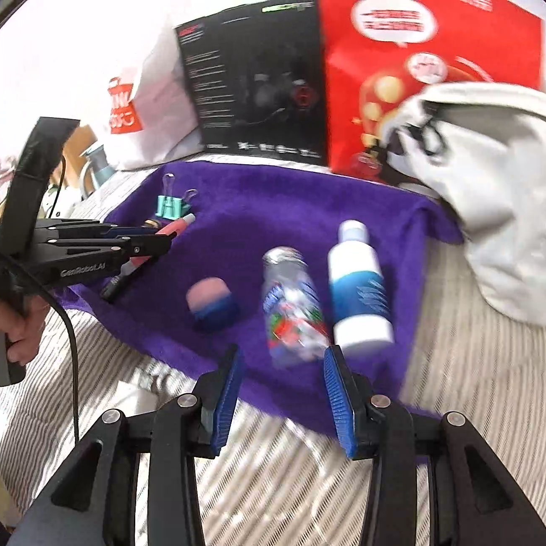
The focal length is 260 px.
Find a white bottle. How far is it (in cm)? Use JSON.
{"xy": [363, 329], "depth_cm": 14.0}
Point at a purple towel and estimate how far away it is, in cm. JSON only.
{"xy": [249, 211], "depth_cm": 26.3}
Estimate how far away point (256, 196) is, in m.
0.27
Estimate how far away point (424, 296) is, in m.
0.19
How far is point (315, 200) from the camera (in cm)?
24.8
